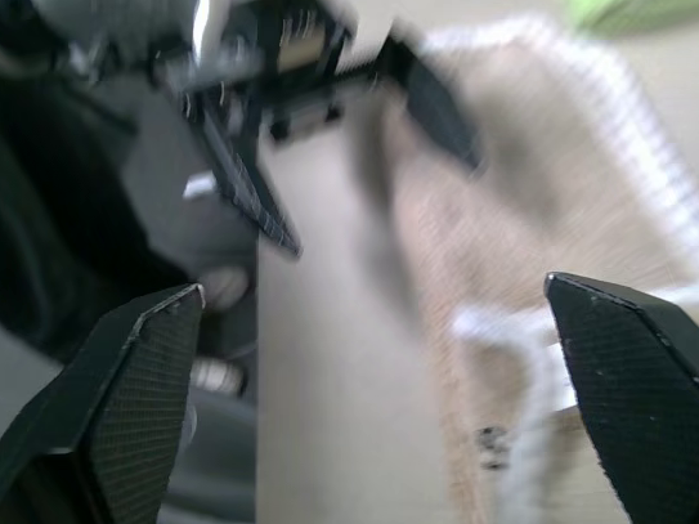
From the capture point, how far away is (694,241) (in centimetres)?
19.6

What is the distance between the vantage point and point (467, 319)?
0.668 ft

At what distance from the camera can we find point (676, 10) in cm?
27.3

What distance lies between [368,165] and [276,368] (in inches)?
4.77

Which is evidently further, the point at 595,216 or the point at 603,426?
the point at 595,216

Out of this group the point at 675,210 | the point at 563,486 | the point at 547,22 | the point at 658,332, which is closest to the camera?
the point at 658,332

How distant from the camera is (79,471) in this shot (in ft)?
0.182

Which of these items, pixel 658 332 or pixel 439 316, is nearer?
pixel 658 332

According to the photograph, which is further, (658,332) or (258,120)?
(258,120)

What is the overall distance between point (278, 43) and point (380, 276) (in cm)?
10.6

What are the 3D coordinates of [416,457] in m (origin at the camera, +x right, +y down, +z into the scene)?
(0.024, 0.069, 0.180)

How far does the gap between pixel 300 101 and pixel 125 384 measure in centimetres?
17.3

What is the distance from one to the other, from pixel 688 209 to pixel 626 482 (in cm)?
16.7

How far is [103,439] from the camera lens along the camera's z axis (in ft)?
0.195

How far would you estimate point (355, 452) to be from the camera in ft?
0.619

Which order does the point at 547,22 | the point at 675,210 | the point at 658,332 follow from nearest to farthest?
the point at 658,332, the point at 675,210, the point at 547,22

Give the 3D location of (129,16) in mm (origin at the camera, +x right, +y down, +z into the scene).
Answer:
(-102, -115, 232)

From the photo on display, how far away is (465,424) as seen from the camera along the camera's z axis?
18.0 centimetres

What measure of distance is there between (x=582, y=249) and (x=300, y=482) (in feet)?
0.470

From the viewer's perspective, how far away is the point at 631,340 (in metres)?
0.077

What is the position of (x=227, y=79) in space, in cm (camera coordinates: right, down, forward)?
(-4.8, -7.2, 19.9)

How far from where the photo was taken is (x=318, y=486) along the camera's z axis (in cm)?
18.6

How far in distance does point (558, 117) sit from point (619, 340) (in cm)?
20.6
